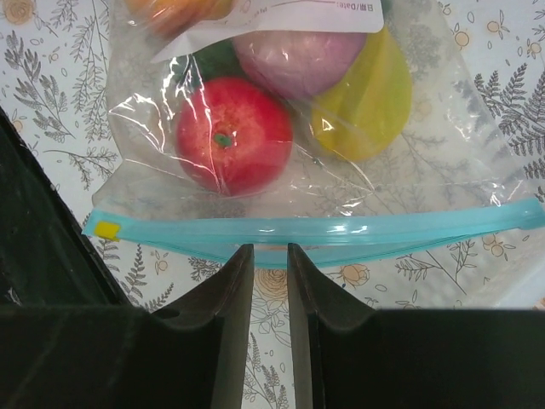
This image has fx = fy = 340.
1. Please check if the fingers are aligned to the red apple seen at (235,134) within 5 cm. Answer yes or no.
Yes.
2. Estimate how much forward motion is left before the fingertips draw level with the red apple seen at (235,134). Use cm. Round it.
Roughly 8 cm.
